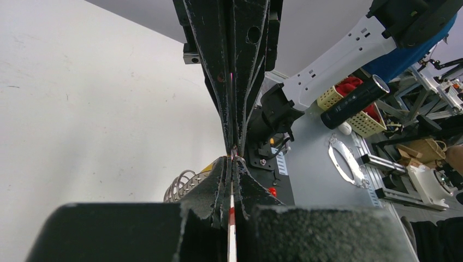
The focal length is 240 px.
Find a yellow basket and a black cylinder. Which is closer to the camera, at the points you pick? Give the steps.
Yellow basket: at (365, 125), depth ~ 90.0 cm
Black cylinder: at (370, 91), depth ~ 70.2 cm
Comparison: 70.2 < 90.0
Answer: black cylinder
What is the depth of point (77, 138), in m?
0.372
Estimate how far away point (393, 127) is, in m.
3.499
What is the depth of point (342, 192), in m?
0.665
